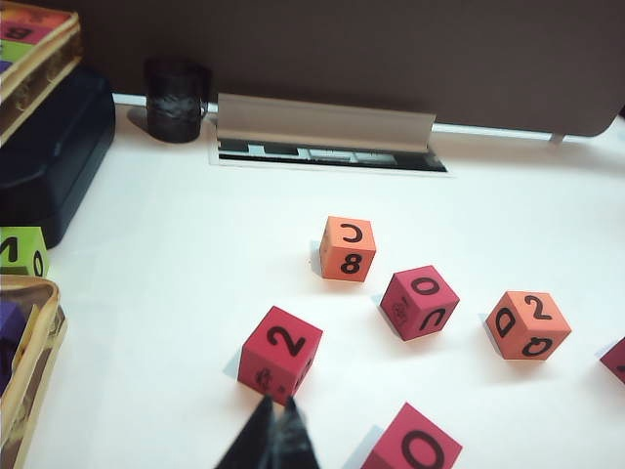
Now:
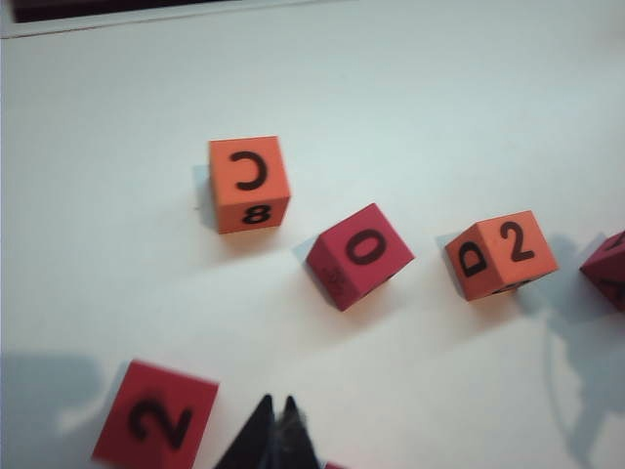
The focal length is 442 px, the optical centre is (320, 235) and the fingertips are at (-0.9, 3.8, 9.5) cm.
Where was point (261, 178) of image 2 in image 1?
[358, 238]
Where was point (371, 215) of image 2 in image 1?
[429, 271]
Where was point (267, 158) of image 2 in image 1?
[363, 230]
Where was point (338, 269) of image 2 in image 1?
[405, 297]
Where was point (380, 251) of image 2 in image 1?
[435, 290]
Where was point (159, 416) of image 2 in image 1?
[285, 336]
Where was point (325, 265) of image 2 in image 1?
[395, 299]
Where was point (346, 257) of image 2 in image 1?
[411, 288]
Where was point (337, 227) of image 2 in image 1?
[405, 272]
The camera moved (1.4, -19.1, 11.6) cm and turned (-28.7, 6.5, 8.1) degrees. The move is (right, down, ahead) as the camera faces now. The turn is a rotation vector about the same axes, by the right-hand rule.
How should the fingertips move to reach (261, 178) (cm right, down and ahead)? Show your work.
Same point in image 1: (358, 238)
Lens distortion: small
With the camera's turn undone = (358, 238) rotated by (28.7, -6.5, -8.1) degrees = (291, -5)
Shift in y = -5 - 178 = -183 px
Pixels from centre = -5 - 235 = -240 px
Depth = (focal length * move down - pixels from centre * move ahead) / shift = (442 * (-19.1) - (-240) * 11.6) / (-183) = (-8442.2 - (-2784)) / (-183) = -5658.2 / (-183) = 30.9 cm
Right of the camera = (x - centre x) * depth / focal length = (261 - 320) * 30.9 / 442 = -4.1 cm
Down from the camera = (y - centre y) * depth / focal length = (178 - 235) * 30.9 / 442 = -4.0 cm
Offset = (right, down, depth) - fingertips = (-4.1, -4.0, 30.9) - (-0.9, 3.8, 9.5) = (-3.2, -7.8, 21.4) cm
Between the fingers? no
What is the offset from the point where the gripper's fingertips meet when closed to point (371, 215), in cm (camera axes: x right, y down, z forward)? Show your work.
Same point in image 1: (429, 271)
Lens distortion: small
With the camera's turn undone = (429, 271) rotated by (28.7, -6.5, -8.1) degrees = (372, 26)
Shift in y = 26 - 215 = -189 px
Pixels from centre = 26 - 235 = -209 px
Depth = (focal length * move down - pixels from centre * move ahead) / shift = (442 * (-19.1) - (-209) * 11.6) / (-189) = (-8442.2 - (-2424.4)) / (-189) = -6017.8 / (-189) = 31.8 cm
Right of the camera = (x - centre x) * depth / focal length = (371 - 320) * 31.8 / 442 = 3.7 cm
Down from the camera = (y - centre y) * depth / focal length = (215 - 235) * 31.8 / 442 = -1.4 cm
Offset = (right, down, depth) - fingertips = (3.7, -1.4, 31.8) - (-0.9, 3.8, 9.5) = (4.6, -5.2, 22.3) cm
Between the fingers? no
